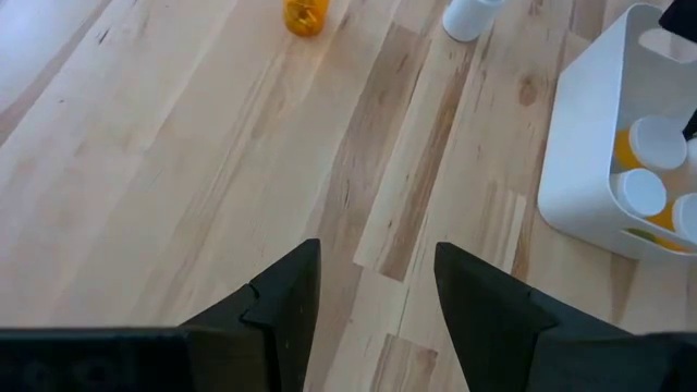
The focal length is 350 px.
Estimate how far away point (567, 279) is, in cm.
31.0
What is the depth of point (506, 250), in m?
0.31
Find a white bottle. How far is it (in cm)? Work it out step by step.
Position in the image: (465, 20)
Opposite edges: (443, 20), (492, 20)
Size in pixels = 492 - 443 = 49 px
Actual size ≈ 4.5 cm
Depth = focal length × actual size / size in pixels = 350 × 4.5 / 49 = 32.1 cm
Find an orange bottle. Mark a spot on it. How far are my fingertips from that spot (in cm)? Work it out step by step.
Where the fingertips would meet: at (383, 261), depth ≈ 11.0 cm
Orange bottle: at (303, 25), depth ≈ 30.9 cm
Forward = object depth - fingertip depth = 30.9 - 11.0 = 19.9 cm
Right of the fingertips ≈ -5.2 cm
Down from the fingertips ≈ -17.2 cm
Total distance = √(forward² + right² + down²) = √(19.9² + (-5.2)² + (-17.2)²) = 26.8 cm
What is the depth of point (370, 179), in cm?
29.9
